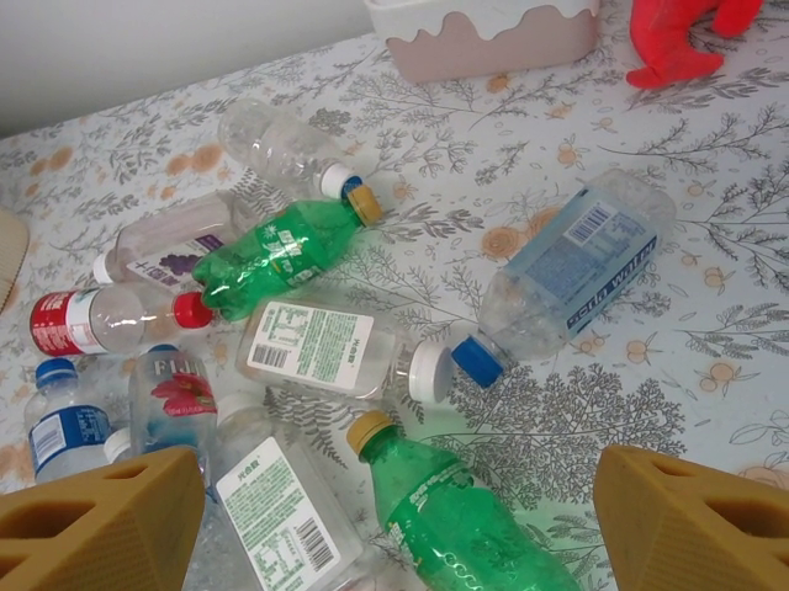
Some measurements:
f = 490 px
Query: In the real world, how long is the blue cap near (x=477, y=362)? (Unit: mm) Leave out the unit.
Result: 31
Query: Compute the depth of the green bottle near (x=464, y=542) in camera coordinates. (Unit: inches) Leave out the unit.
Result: 9.8
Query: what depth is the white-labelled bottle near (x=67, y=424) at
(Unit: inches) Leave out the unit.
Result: 15.1
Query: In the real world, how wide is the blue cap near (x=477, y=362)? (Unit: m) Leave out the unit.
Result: 0.019
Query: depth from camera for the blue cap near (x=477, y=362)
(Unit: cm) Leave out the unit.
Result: 30.1
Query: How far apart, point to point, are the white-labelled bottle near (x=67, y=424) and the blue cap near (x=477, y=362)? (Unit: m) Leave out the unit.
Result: 0.329
